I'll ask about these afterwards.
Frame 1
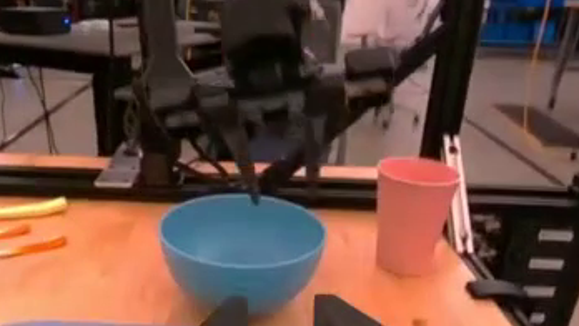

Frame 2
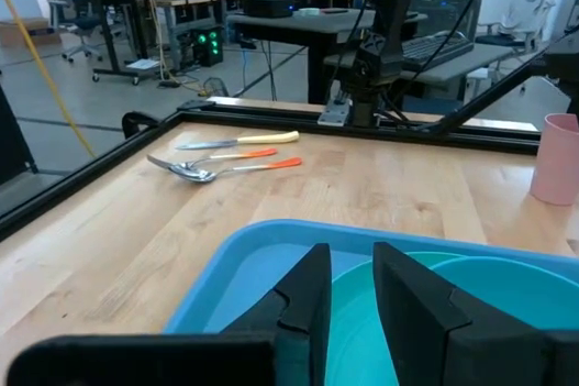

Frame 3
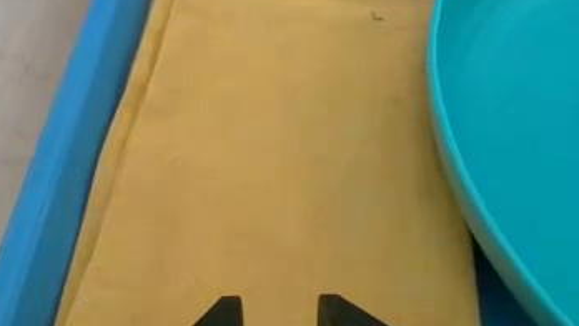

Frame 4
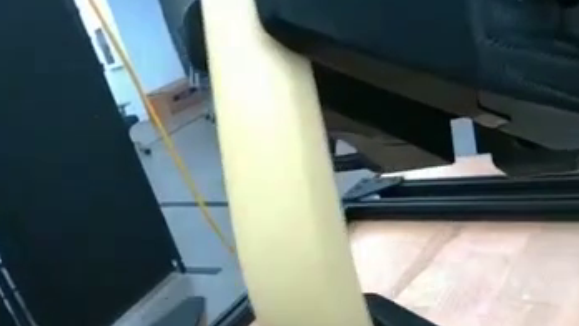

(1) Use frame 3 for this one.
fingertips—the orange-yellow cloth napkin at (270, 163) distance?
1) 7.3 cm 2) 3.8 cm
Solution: 1)
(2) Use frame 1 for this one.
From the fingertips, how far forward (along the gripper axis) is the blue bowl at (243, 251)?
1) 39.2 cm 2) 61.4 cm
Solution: 1)
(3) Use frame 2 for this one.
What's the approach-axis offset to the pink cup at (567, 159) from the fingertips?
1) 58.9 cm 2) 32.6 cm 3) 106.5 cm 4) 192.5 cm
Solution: 2)
